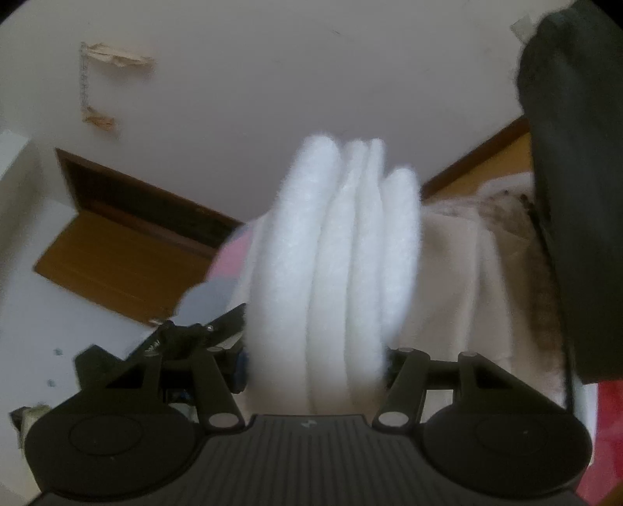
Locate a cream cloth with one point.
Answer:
[467, 265]

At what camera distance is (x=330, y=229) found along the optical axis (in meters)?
0.109

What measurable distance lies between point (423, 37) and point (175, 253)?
2.068 meters

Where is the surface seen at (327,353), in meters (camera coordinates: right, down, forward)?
(0.006, 0.029, 0.099)

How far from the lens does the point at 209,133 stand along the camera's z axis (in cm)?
108.9

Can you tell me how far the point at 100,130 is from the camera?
108.5 centimetres

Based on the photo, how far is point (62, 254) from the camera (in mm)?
1626

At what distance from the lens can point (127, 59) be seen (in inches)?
29.49

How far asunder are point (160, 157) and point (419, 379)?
1.525 meters

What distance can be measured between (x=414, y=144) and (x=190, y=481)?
1.151 m

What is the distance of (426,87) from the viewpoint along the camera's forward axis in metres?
0.764

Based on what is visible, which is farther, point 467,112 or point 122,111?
point 122,111

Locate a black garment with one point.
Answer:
(576, 175)

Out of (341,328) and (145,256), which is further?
(145,256)

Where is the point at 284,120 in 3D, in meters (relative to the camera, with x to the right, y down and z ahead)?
(-0.096, -0.564, 0.996)

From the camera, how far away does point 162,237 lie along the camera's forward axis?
201.6cm

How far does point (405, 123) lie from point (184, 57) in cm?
84.1

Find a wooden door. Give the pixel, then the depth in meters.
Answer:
(117, 253), 1.864 meters

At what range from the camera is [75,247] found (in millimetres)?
1702

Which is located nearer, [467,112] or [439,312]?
[439,312]
